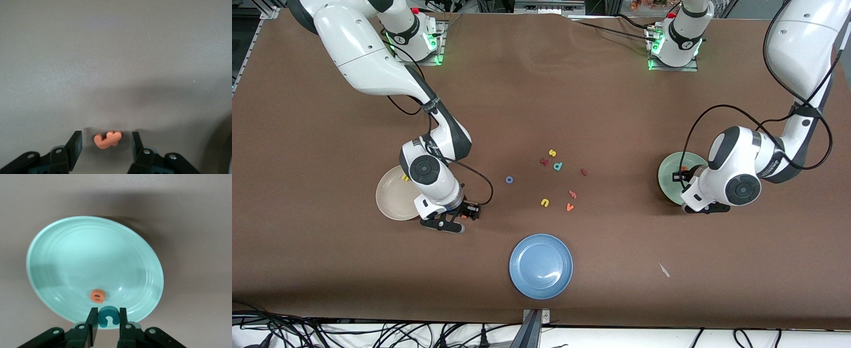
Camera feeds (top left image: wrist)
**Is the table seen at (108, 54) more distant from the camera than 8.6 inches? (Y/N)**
N

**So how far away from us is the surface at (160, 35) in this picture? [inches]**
6.3

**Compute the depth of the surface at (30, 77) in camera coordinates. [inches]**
6.7

